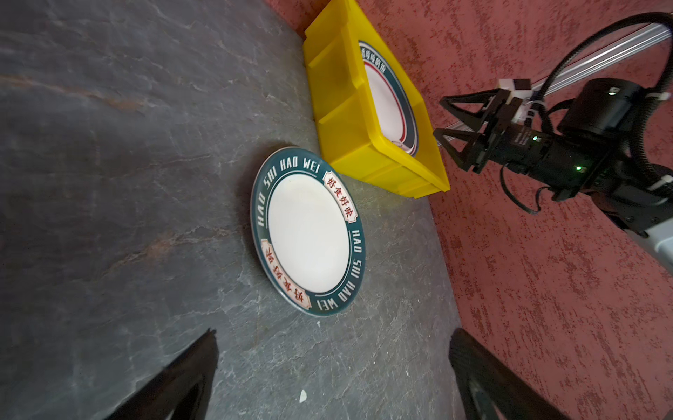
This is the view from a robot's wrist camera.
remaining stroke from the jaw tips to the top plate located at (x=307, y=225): 7.0 in
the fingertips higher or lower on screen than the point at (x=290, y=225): lower
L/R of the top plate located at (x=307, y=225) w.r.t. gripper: left
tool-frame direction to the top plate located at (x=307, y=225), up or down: down
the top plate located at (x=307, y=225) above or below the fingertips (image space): above
